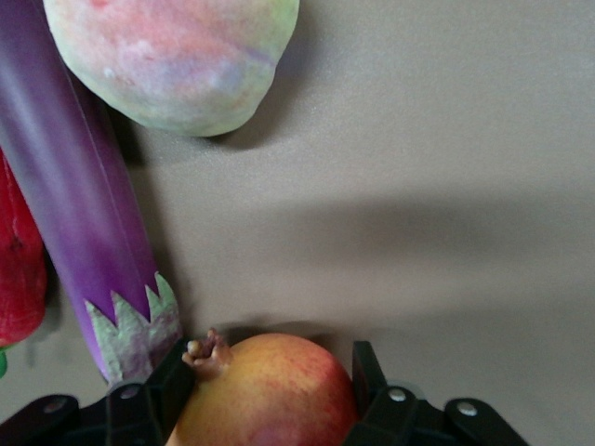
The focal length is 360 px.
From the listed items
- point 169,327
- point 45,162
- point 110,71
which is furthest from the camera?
point 169,327

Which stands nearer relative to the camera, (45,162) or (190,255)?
(45,162)

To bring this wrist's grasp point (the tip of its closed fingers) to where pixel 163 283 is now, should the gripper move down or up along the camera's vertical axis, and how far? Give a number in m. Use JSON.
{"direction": "up", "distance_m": 0.034}

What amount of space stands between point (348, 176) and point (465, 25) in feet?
0.247

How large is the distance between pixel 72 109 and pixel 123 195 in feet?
0.119

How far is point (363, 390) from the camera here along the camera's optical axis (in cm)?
12.5

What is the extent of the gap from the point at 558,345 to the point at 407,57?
14.1 cm

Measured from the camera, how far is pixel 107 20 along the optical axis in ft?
0.309

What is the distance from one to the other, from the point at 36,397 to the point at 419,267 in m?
0.213

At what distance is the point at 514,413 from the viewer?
16.4cm

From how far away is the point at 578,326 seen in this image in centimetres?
15.5

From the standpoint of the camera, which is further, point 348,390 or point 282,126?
point 282,126

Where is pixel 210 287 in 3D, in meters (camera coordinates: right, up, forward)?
(-0.043, -0.030, 0.174)

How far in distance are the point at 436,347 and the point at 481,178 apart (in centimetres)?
7.8

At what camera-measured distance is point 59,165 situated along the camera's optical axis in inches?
5.22

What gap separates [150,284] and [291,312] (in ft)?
0.211

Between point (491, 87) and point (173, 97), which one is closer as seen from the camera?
point (173, 97)

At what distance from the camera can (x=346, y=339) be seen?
16.9cm

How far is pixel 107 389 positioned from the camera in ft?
0.612

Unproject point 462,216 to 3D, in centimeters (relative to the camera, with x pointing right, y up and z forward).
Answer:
(7.0, 0.4, 15.4)

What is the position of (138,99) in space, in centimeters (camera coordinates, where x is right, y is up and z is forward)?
(-4.9, 3.8, 10.8)

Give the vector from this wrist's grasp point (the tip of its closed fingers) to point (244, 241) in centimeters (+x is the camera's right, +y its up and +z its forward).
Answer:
(-1.5, 5.2, 0.4)

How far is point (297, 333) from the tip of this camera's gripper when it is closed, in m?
0.015

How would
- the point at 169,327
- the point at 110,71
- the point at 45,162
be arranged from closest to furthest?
1. the point at 110,71
2. the point at 45,162
3. the point at 169,327

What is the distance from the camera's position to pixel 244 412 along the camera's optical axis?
11.9 centimetres

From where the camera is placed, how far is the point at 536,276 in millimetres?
154

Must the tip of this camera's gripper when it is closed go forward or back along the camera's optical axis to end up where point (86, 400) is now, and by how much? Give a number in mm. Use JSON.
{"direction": "forward", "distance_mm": 25}
